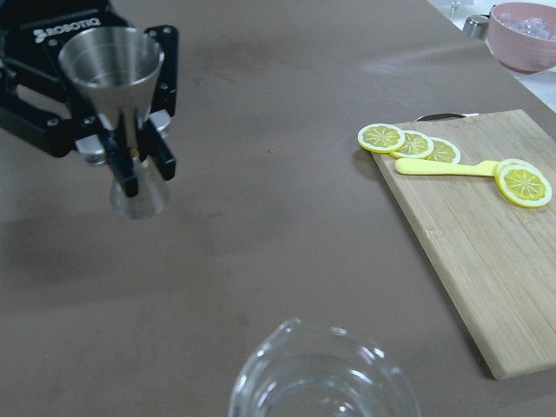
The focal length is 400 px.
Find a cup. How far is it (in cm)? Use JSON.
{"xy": [311, 369], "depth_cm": 33.3}
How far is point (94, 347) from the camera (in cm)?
34.0
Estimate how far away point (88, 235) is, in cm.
42.0
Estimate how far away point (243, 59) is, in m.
0.68
